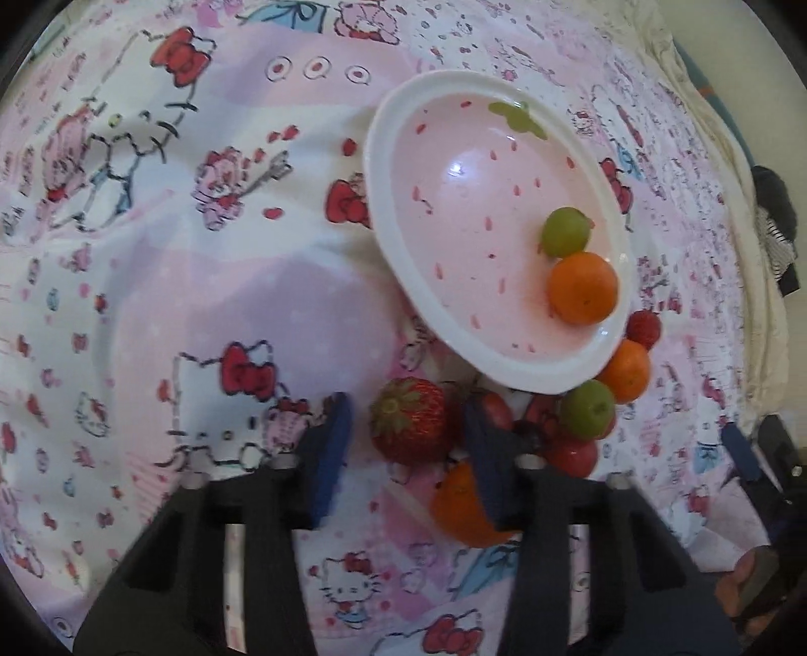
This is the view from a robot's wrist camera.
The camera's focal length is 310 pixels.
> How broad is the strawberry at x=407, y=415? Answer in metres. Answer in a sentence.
Side to side, the width of the strawberry at x=407, y=415 is about 0.029 metres.
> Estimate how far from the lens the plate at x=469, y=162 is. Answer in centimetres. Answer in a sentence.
In camera coordinates, the plate at x=469, y=162 has a depth of 16.6 centimetres.
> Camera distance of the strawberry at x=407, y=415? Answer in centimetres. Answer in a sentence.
Relative to the camera, the strawberry at x=407, y=415 sits at a depth of 11.3 centimetres.
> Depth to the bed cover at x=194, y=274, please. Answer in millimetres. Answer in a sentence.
The bed cover at x=194, y=274 lies at roughly 93 millimetres from the camera.
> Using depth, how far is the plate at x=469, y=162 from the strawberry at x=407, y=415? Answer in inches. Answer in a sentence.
The 3D distance between the plate at x=469, y=162 and the strawberry at x=407, y=415 comes to 5.8 inches.
